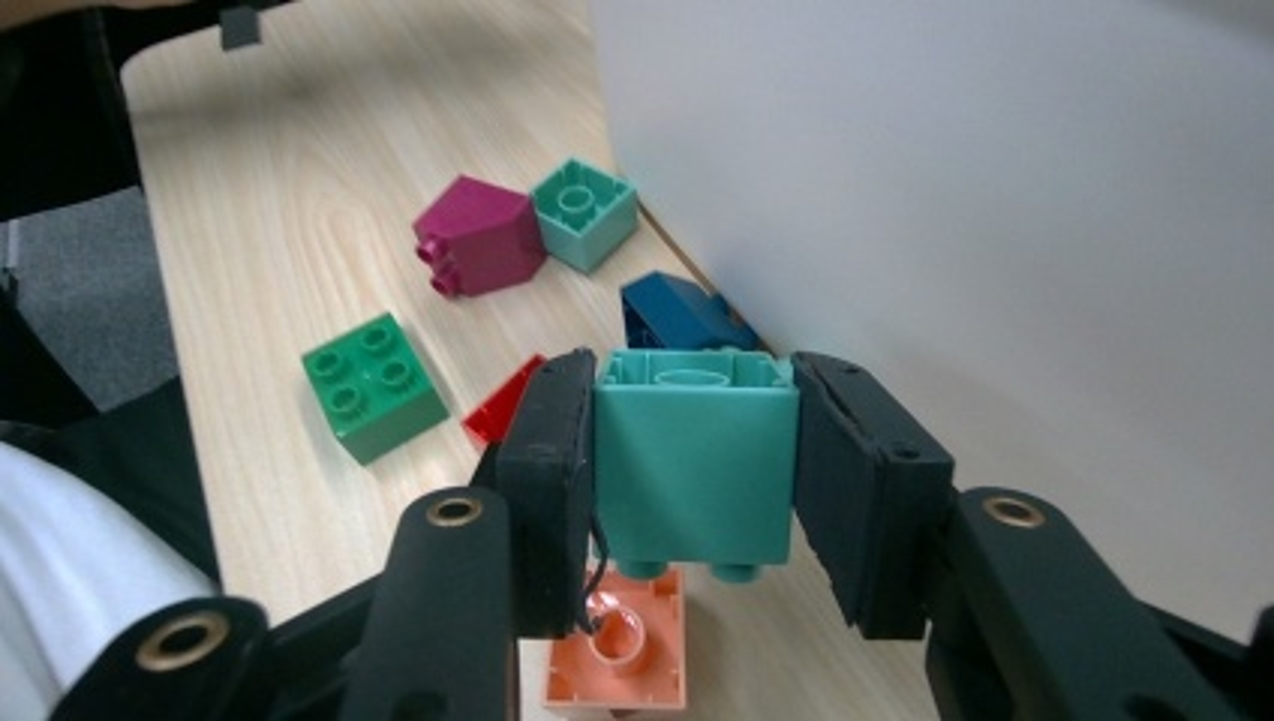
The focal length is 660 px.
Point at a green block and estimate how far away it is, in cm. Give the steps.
Position in the image: (374, 386)
Edge pixels: (343, 333), (402, 442)
Apparent span = √((402 − 343)² + (442 − 333)²) = 124 px
True span ≈ 4.1 cm
Distance from the camera = focal length × true span ÷ apparent span = 660 × 4.1 ÷ 124 = 21.8 cm
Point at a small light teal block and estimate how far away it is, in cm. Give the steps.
Position in the image: (584, 214)
Edge pixels: (546, 177), (616, 247)
Apparent span = √((616 − 546)² + (247 − 177)²) = 99 px
True span ≈ 3.8 cm
Distance from the camera = focal length × true span ÷ apparent span = 660 × 3.8 ÷ 99 = 25.3 cm
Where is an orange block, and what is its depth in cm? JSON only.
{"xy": [620, 662], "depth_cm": 14.4}
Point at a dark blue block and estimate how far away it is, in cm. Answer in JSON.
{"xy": [680, 316], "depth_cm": 19.1}
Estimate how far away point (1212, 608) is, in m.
0.113
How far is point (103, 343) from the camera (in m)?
1.064
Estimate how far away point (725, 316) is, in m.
0.207
